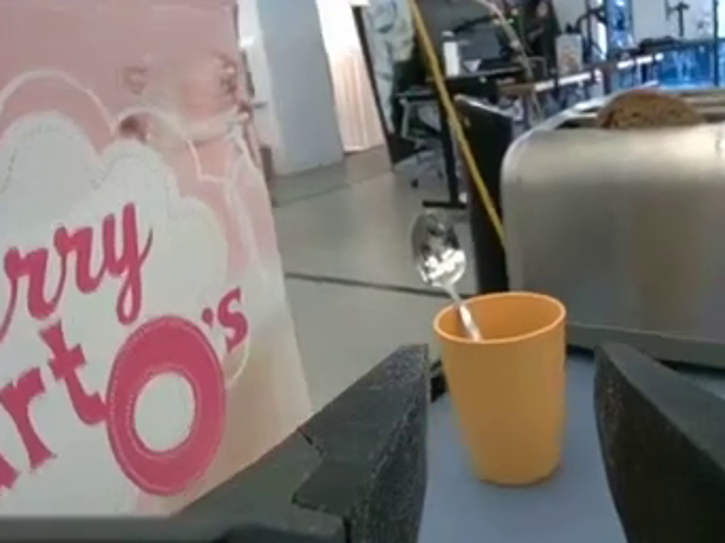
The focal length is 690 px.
remaining gripper advance to the spoon ... 0.325m.
lateral correction for the spoon ... Left.
